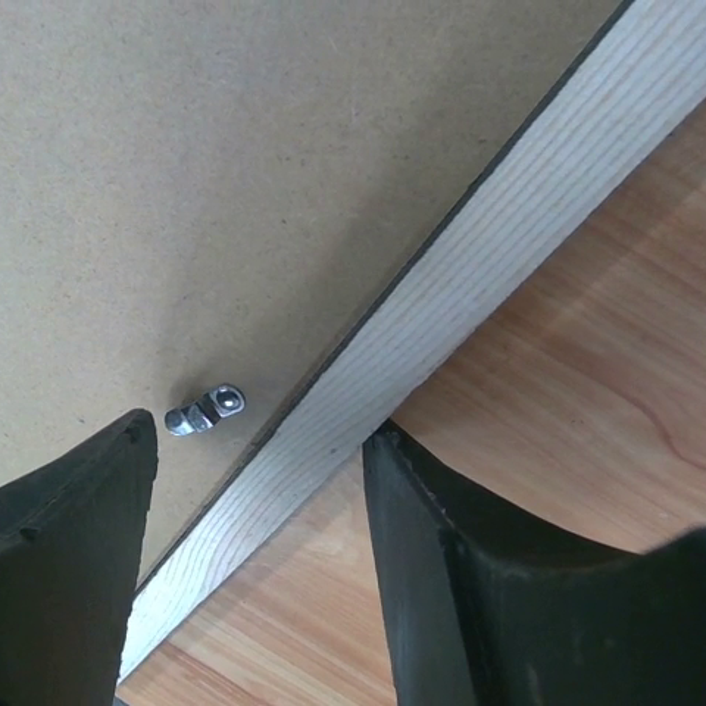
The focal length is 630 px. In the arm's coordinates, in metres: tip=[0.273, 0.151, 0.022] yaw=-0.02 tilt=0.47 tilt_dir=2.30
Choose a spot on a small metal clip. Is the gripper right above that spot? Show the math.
Small metal clip: pixel (187, 419)
Where the gripper would land: (268, 408)
Offset right in the image ≈ -0.021 m
Offset up in the image ≈ -0.007 m
Image right, in the arm's axes = (cos(yaw), sin(yaw)) = (cos(-0.02), sin(-0.02)) = (1.000, -0.020)
Image up, in the arm's axes = (-sin(yaw), cos(yaw)) = (0.020, 1.000)
Move = offset right × image right + offset up × image up = -0.021 × (1.000, -0.020) + (-0.007) × (0.020, 1.000) = (-0.021, -0.007) m
Goal = tip + move = (0.273, 0.151) + (-0.021, -0.007) = (0.252, 0.144) m
Length of the move = √((-0.021)² + (-0.007)²) = 0.022 m
Lined up (within 0.02 m)? 0.022 ≥ 0.02, so no
